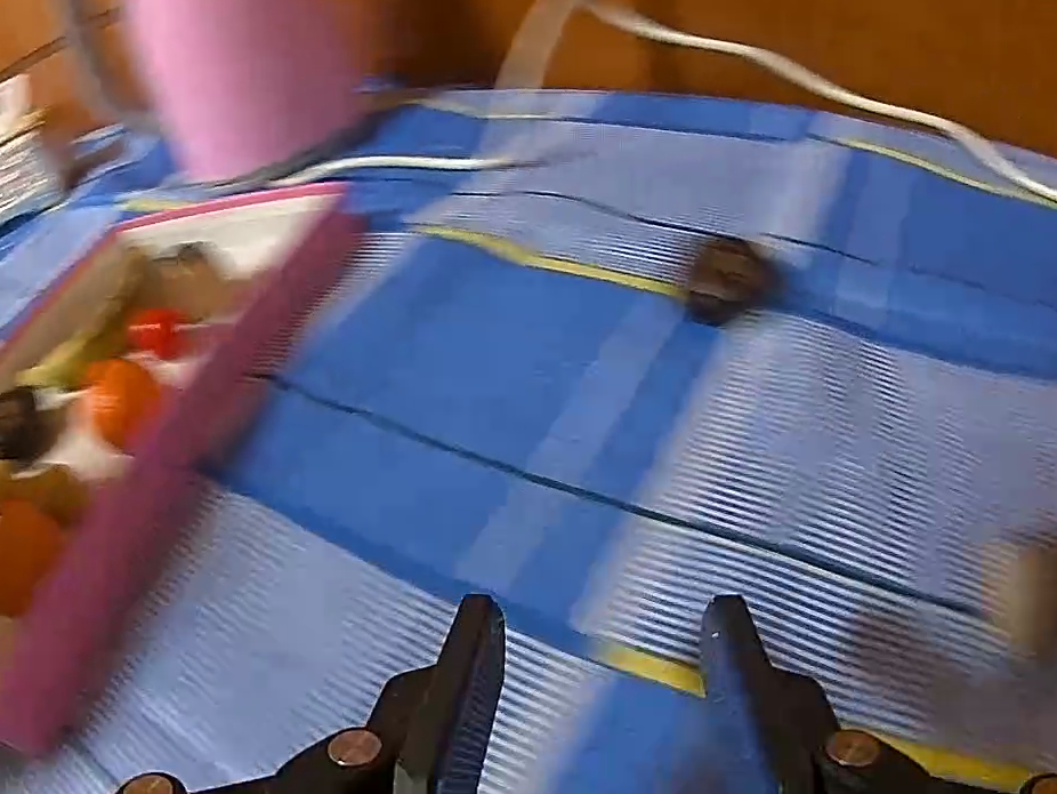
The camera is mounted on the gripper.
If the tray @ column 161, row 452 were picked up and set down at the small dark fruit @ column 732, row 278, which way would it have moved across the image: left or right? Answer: right
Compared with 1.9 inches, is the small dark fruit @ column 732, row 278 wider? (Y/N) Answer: N
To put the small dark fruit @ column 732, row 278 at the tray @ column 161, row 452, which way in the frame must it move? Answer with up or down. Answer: down
